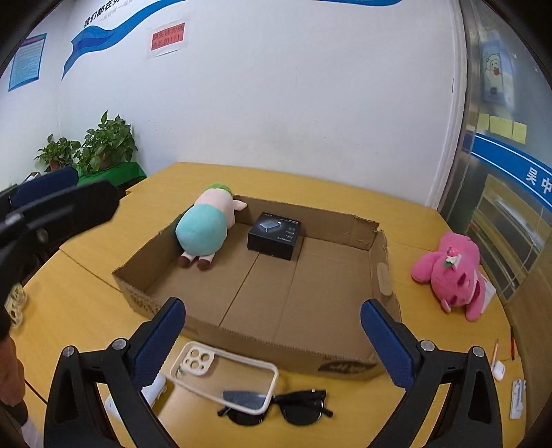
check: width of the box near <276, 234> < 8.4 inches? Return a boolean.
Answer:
true
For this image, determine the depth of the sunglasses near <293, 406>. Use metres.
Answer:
0.210 metres
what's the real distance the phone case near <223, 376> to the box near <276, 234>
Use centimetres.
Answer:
29.1 centimetres
